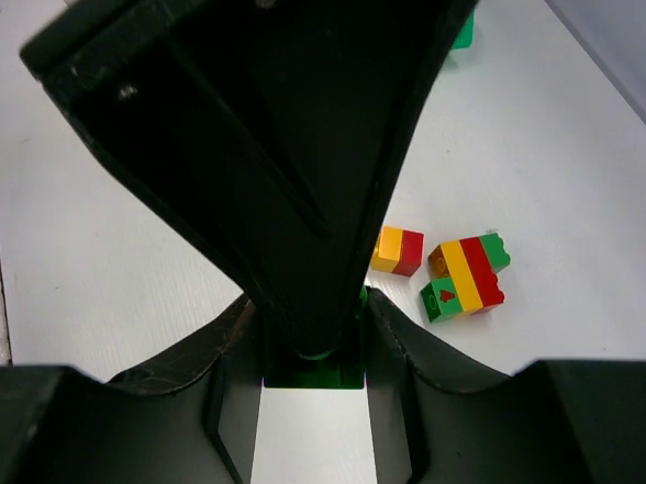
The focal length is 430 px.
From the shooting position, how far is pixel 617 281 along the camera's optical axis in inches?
16.64

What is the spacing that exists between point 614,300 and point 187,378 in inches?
17.97

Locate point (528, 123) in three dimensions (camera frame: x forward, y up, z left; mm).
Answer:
(491, 135, -234)

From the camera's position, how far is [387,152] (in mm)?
80

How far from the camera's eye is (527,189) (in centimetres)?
45.5

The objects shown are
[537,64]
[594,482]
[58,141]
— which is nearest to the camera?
[594,482]

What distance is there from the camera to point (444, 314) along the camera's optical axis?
36.0 cm

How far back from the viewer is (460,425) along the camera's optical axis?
49 mm

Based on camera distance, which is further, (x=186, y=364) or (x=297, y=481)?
(x=297, y=481)

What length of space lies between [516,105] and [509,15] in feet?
0.51

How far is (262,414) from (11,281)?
0.24 metres

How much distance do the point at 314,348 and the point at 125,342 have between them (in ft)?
0.96

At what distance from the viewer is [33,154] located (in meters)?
0.41

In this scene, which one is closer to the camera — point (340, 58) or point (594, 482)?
point (594, 482)

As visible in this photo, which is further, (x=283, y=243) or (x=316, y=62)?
(x=283, y=243)

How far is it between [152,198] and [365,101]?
1.62 inches

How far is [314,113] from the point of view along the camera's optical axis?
2.88 inches

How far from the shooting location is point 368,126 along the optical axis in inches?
2.99

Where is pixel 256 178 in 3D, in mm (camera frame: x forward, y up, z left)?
(78, 12, 12)

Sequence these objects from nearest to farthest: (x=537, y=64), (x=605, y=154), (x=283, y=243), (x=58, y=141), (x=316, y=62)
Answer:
(x=316, y=62)
(x=283, y=243)
(x=58, y=141)
(x=605, y=154)
(x=537, y=64)

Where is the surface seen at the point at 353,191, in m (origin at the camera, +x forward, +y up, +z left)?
(0.084, 0.010, -0.006)

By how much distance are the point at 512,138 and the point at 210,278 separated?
1.169 ft

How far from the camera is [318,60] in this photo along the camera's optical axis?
0.07 m
